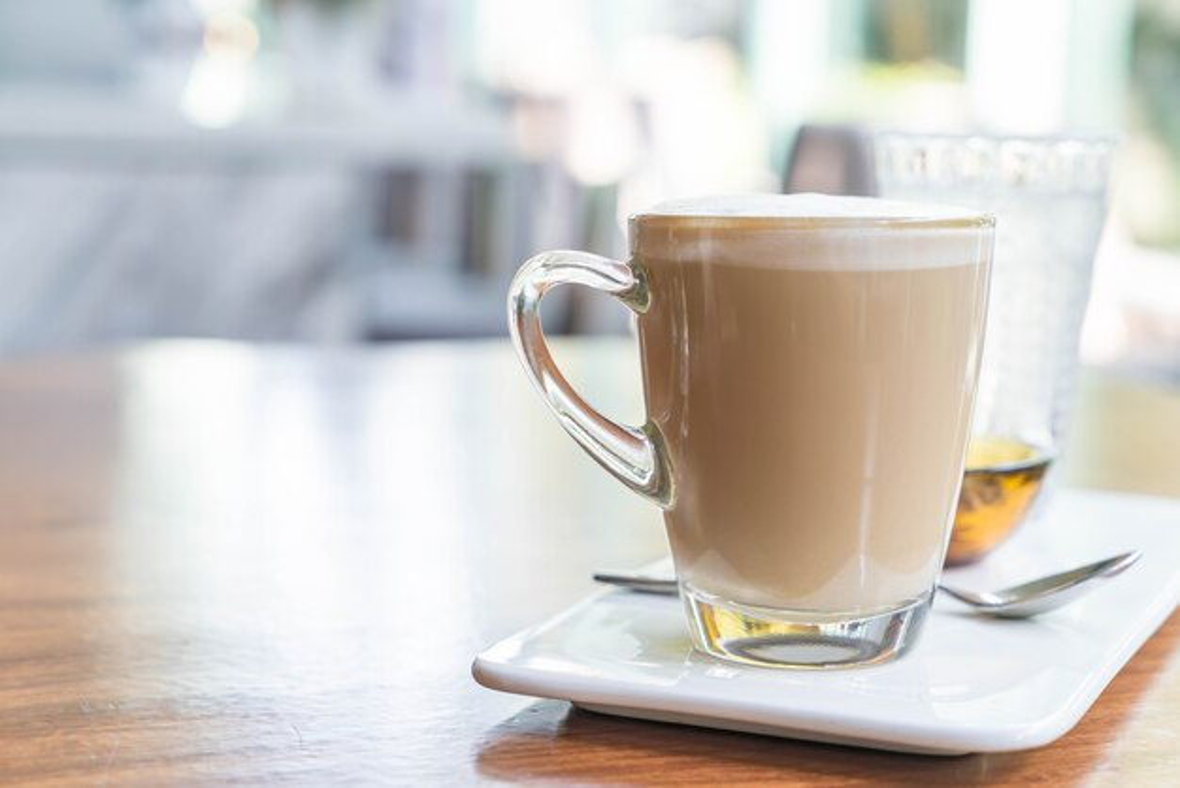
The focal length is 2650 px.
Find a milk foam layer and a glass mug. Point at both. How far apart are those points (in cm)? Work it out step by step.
Milk foam layer: pixel (813, 232), depth ≈ 57.0 cm
Glass mug: pixel (788, 410), depth ≈ 58.3 cm
Offset across the image ≈ 3.8 cm
Depth offset = 58.3 - 57.0 = 1.3 cm
Total distance = √(offset across the image² + depth offset²) = √(3.8² + 1.3²) = 4.0 cm
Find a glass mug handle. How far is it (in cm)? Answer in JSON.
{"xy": [560, 394], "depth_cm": 61.5}
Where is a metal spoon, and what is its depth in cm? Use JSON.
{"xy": [975, 600], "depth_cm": 63.3}
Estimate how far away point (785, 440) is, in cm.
58.4
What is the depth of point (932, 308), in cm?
58.3
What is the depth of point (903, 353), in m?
0.583
